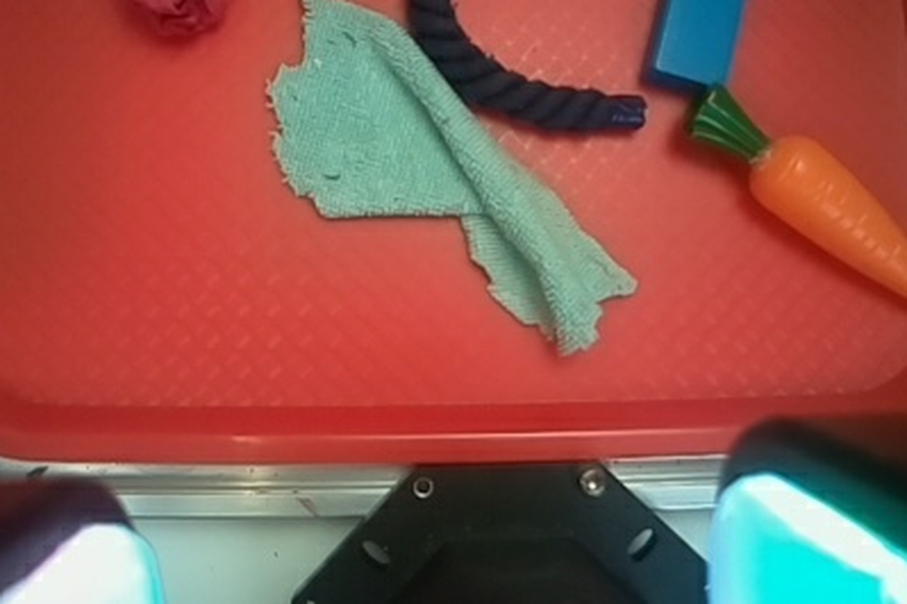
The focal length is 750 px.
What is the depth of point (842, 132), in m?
0.30
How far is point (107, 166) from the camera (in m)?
0.29
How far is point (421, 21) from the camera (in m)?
0.29
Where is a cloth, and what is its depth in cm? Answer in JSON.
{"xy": [376, 139], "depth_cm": 28.7}
